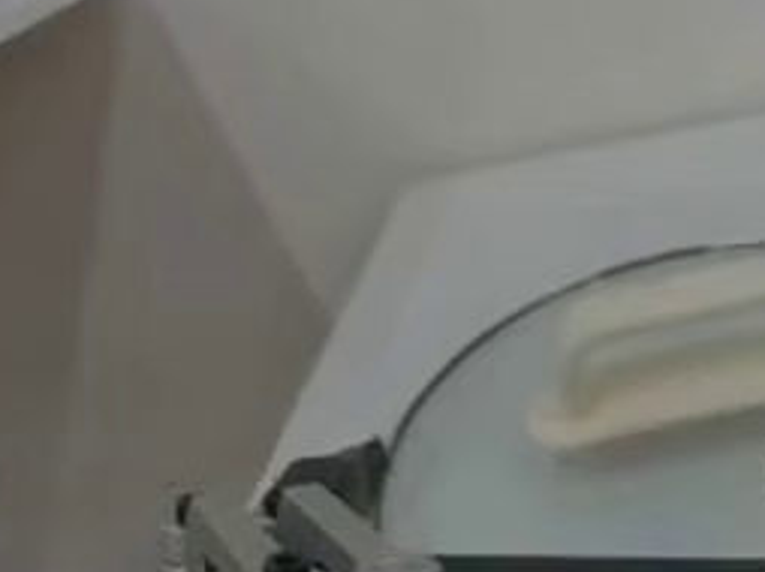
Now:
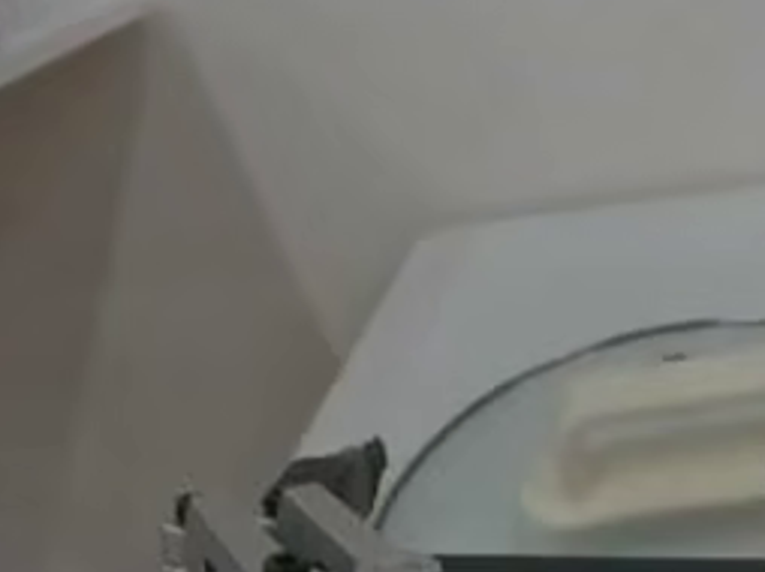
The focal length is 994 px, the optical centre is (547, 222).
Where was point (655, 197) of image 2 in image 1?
[637, 136]
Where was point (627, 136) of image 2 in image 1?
[607, 77]
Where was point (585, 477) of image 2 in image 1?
[590, 394]
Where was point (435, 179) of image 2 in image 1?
[417, 131]
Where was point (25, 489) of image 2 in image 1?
[24, 470]
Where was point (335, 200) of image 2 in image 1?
[318, 158]
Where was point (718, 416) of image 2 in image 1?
[716, 327]
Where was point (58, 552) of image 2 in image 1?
[62, 531]
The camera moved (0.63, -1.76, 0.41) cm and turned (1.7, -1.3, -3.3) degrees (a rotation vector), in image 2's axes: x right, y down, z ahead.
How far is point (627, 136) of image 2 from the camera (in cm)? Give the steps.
Same point in image 1: (607, 77)
Lens distortion: small
With the camera's turn undone = (607, 77) rotated by (-1.7, 1.3, 3.3) degrees = (637, 111)
Disparity in y = 111 - 136 = -25 px
Pixels from centre = 111 - 222 = -111 px
Depth = (focal length · move down - pixels from centre · move ahead) / disparity = (994 · (-1.76) - (-111) · 0.41) / (-25) = (-1749.44 - (-45.51)) / (-25) = -1703.93 / (-25) = 68.2 cm
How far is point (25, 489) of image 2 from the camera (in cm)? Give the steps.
Same point in image 1: (24, 470)
Lens distortion: small
With the camera's turn undone = (24, 470) rotated by (-1.7, 1.3, 3.3) degrees = (35, 469)
Disparity in y = 469 - 489 = -20 px
Pixels from centre = 469 - 222 = 247 px
Depth = (focal length · move down - pixels from centre · move ahead) / disparity = (994 · (-1.76) - 247 · 0.41) / (-20) = (-1749.44 - 101.27) / (-20) = -1850.71 / (-20) = 92.5 cm
